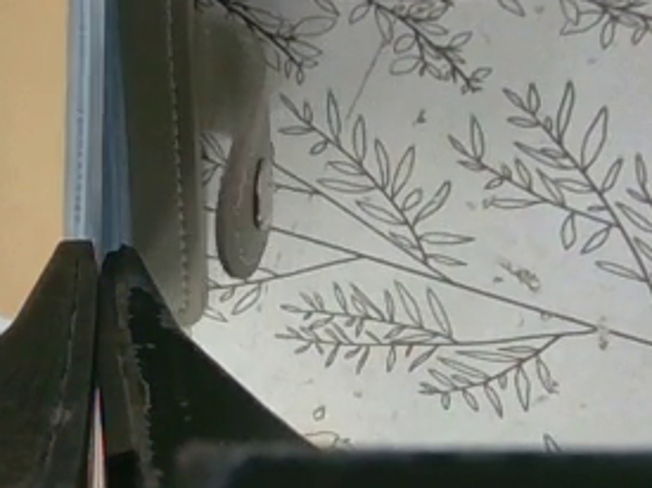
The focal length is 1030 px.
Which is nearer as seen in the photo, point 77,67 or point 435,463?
point 435,463

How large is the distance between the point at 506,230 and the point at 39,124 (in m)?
0.081

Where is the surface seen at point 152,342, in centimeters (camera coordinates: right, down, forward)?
(-1.8, 1.0, 10.4)

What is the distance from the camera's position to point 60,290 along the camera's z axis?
0.395 ft

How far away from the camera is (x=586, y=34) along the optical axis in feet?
0.530

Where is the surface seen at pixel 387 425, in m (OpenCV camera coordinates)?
(0.010, 0.034, 0.204)

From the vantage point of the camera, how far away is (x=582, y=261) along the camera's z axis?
180 mm

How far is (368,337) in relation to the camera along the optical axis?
7.70 inches

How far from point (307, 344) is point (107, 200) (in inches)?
1.86

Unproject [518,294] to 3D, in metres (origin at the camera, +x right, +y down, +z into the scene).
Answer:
(0.031, 0.008, 0.185)

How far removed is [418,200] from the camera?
18.0cm

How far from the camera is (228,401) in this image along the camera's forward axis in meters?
0.091

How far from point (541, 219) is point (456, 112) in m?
0.023

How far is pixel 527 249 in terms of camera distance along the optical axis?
18.1 cm

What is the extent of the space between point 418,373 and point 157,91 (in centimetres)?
7.0

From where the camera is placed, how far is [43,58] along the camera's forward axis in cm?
16.6

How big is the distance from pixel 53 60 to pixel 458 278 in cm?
7.9

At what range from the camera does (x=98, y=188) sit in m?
0.177
